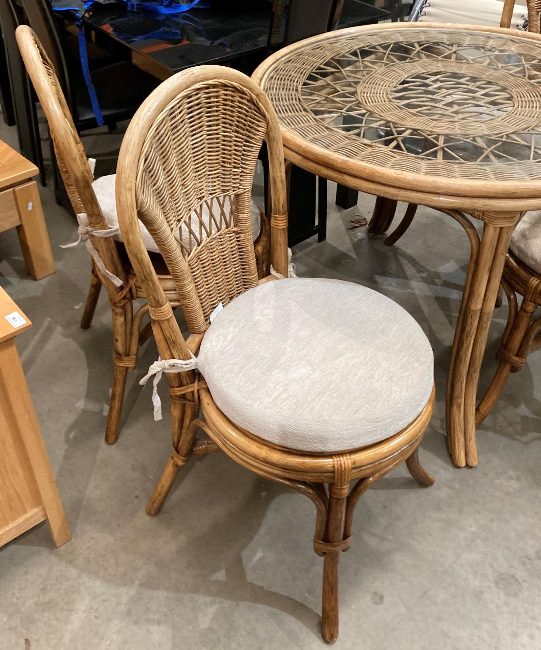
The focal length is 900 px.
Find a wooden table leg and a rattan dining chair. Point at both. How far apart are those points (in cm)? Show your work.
Wooden table leg: pixel (474, 333), depth: about 188.7 cm
Rattan dining chair: pixel (264, 331), depth: about 161.1 cm
Difference in the image plane: about 43.8 cm
Depth difference = 188.7 - 161.1 = 27.6 cm
Total distance = sqrt(difference in the image plane^2 + depth difference^2) = sqrt(43.8^2 + 27.6^2) = 51.8 cm
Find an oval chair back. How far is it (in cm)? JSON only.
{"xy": [199, 188], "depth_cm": 160.3}
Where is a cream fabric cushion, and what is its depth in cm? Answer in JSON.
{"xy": [318, 364], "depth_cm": 155.3}
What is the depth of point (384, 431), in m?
1.50
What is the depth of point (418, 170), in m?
1.64
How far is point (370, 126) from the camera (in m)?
1.78
